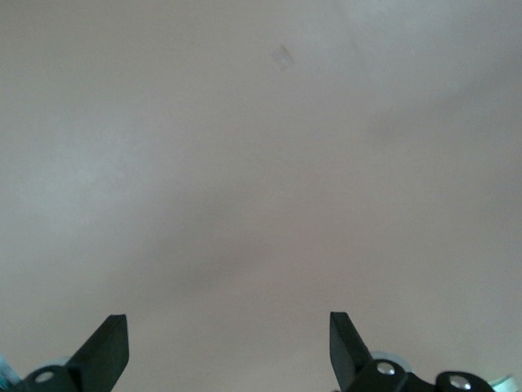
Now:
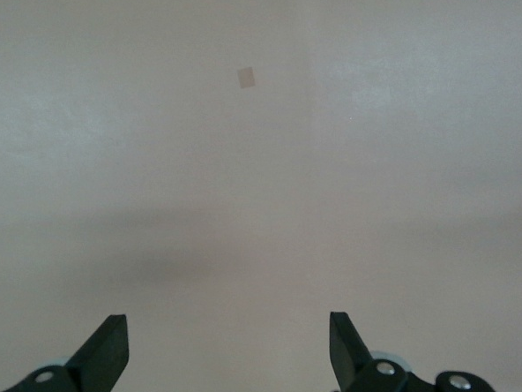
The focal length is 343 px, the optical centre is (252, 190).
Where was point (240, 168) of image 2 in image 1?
[313, 156]
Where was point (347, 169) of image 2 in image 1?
[429, 108]
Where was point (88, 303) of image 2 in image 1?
[215, 345]
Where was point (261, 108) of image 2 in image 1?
[311, 84]
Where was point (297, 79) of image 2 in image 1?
[338, 36]
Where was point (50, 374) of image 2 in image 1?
on the gripper
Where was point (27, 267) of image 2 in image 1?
[145, 333]
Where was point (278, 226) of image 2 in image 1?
[375, 199]
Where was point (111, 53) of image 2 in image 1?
[134, 95]
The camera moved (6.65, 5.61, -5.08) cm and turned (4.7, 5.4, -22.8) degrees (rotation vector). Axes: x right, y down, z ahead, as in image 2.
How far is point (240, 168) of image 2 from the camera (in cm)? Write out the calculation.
Match in image 1: (313, 156)
Lens distortion: small
Corrected for the turn = (313, 156) rotated by (-4.7, -5.4, 22.8) degrees = (284, 203)
Shift in x = 284 − 240 = 44 px
Pixels from centre = 284 − 252 = 32 px
Depth = (focal length × move right − pixels from centre × move ahead) / shift = (343 × 6.65 − 32 × (-5.08)) / 44 = (2280.95 − (-162.56)) / 44 = 2443.51 / 44 = 55.5 cm
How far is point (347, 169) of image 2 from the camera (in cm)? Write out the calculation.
Match in image 1: (429, 108)
Lens distortion: small
Corrected for the turn = (429, 108) rotated by (-4.7, -5.4, 22.8) degrees = (401, 204)
Shift in x = 401 − 347 = 54 px
Pixels from centre = 401 − 252 = 149 px
Depth = (focal length × move right − pixels from centre × move ahead) / shift = (343 × 6.65 − 149 × (-5.08)) / 54 = (2280.95 − (-756.92)) / 54 = 3037.87 / 54 = 56.3 cm
